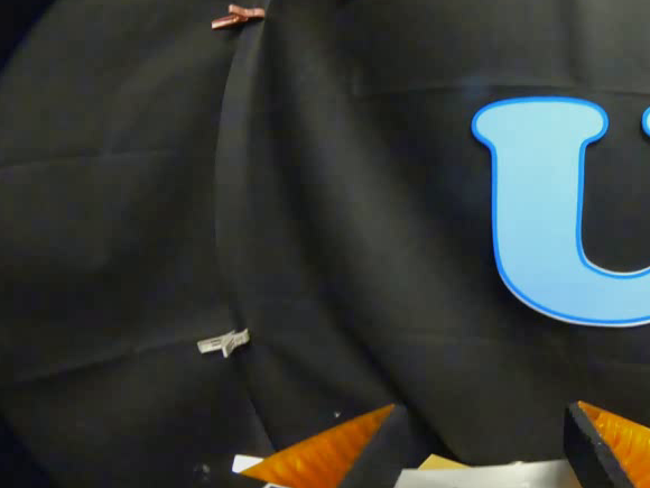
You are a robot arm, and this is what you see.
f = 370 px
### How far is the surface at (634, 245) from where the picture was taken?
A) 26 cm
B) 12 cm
A

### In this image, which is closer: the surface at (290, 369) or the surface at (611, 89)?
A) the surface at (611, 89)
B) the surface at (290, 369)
A

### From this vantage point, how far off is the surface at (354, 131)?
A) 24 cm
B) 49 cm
B

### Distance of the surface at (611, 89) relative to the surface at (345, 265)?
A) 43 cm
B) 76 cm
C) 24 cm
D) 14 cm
A

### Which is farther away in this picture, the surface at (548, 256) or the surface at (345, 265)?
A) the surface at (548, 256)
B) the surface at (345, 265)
B

